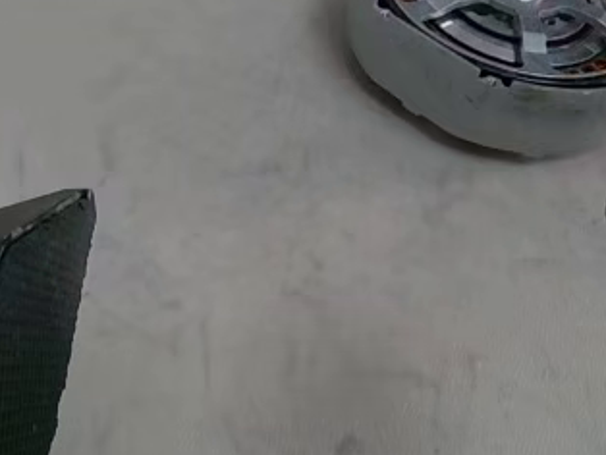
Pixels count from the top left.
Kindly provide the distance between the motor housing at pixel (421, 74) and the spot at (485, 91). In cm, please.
1.8 cm

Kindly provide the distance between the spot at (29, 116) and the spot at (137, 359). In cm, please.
7.7 cm

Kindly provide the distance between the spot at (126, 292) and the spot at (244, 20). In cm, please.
10.3 cm

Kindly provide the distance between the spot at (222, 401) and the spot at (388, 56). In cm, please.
10.1 cm

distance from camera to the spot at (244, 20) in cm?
23.5 cm

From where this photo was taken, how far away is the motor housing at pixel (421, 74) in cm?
20.1 cm

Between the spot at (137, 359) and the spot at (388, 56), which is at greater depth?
the spot at (388, 56)

